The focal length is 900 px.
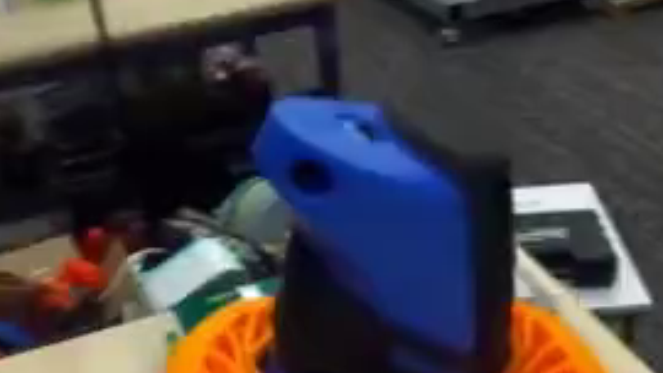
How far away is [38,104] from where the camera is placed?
3.16 m

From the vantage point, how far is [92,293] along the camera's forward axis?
4.093 ft

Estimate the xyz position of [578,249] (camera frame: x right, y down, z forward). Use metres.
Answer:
(0.441, 0.112, 1.584)

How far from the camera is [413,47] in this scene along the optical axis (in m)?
4.34

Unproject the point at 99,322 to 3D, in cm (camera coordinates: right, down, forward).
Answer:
(-31.6, 18.7, 122.9)

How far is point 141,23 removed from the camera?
92.79 inches

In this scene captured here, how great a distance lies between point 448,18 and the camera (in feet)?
14.45

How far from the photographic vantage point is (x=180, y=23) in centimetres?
235.0

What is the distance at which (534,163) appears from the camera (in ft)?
10.88

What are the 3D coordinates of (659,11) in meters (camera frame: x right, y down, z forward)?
(1.666, -0.888, 4.594)

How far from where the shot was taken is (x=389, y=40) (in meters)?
4.46

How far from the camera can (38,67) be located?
2.20 meters
